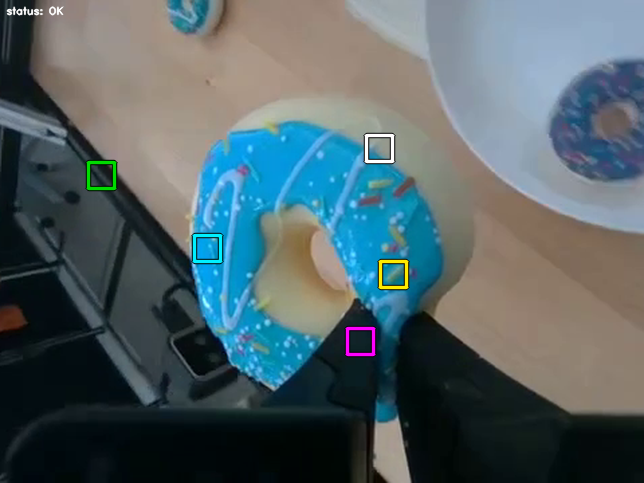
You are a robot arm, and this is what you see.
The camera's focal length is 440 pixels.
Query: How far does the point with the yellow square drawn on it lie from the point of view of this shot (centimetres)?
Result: Estimated at 8.8 cm.
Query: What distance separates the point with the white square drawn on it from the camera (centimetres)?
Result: Somewhere near 9.0 cm.
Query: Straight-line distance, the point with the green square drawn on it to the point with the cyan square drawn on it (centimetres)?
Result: Close to 40.0 cm.
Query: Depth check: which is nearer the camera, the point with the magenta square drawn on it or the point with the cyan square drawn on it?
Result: That would be the point with the magenta square drawn on it.
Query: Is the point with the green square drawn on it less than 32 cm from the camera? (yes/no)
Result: No
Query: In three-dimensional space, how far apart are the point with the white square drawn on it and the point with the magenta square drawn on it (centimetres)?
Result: Just about 4.0 cm.
